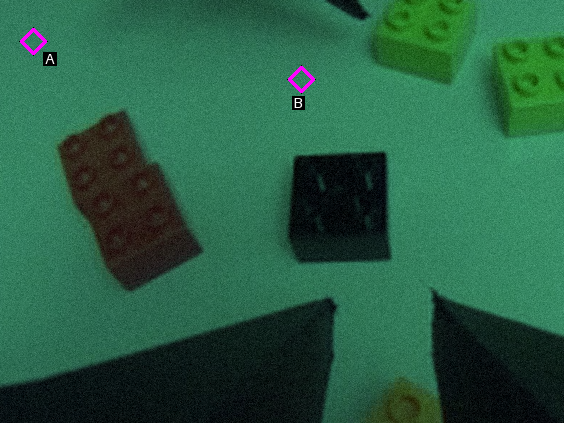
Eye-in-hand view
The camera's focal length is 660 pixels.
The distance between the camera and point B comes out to 0.263 m.
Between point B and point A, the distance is 0.150 m.
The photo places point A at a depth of 0.313 m.
